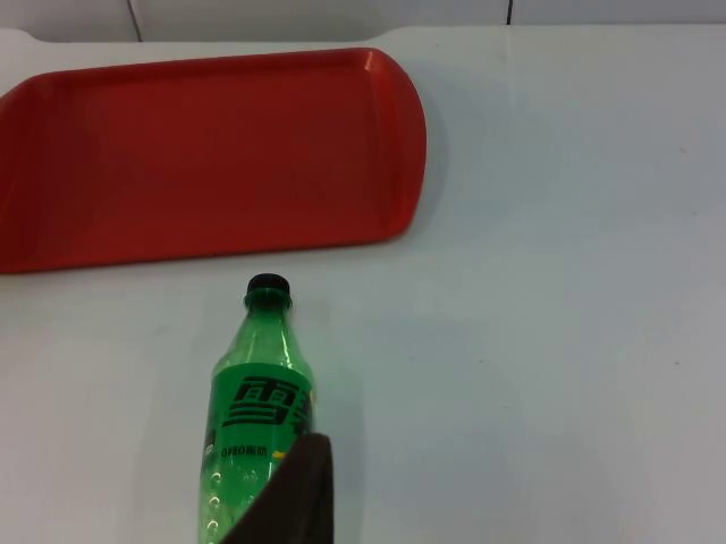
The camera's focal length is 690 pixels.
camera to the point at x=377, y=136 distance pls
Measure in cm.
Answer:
Roughly 60.8 centimetres from the viewpoint.
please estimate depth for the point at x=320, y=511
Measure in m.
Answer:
It's 0.090 metres away.
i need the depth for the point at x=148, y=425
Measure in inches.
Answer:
Depth: 17.3 inches.
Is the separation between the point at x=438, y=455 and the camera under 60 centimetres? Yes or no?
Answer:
Yes.
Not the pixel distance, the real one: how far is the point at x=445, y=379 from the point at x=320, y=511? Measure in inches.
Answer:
14.4 inches
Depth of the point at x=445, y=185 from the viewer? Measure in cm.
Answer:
56.8 centimetres, roughly.
